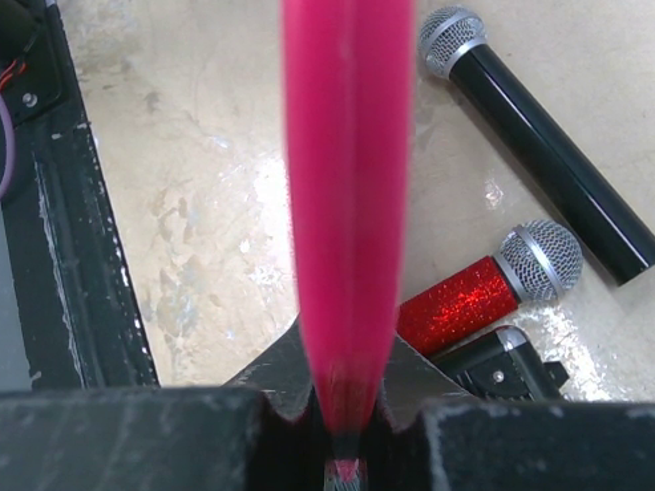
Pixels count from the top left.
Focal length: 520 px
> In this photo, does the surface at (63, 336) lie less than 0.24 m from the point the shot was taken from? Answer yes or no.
No
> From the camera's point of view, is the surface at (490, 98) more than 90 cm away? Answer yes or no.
No
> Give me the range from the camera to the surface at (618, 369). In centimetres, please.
31.4 cm
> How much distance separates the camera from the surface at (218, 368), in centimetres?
40.4 cm
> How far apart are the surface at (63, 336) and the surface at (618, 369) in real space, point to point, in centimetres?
42.8 cm
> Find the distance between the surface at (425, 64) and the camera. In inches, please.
15.9 in
